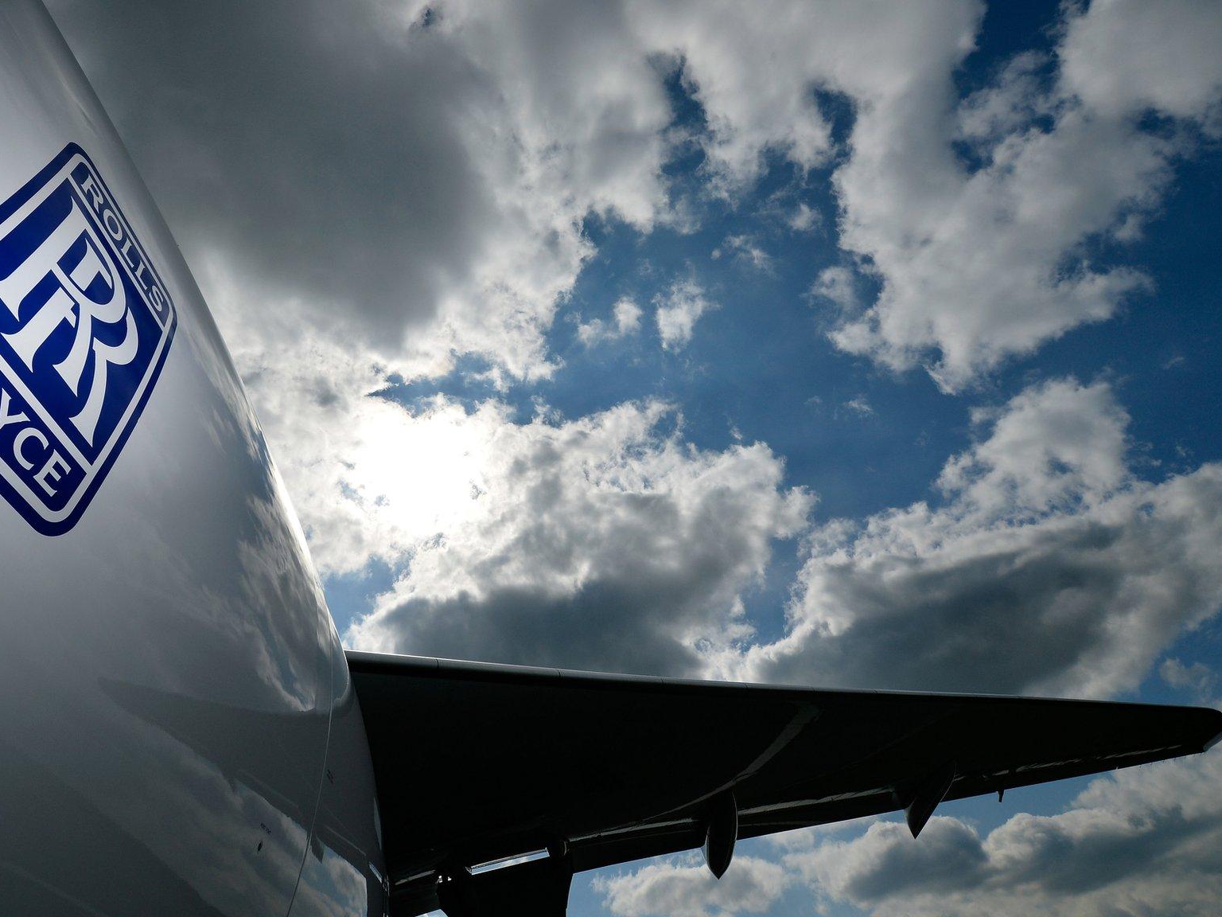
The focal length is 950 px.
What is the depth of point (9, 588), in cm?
157.2
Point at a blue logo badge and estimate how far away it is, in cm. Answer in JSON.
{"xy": [32, 340], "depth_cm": 171.5}
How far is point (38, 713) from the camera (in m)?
1.60
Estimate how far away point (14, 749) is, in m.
1.55
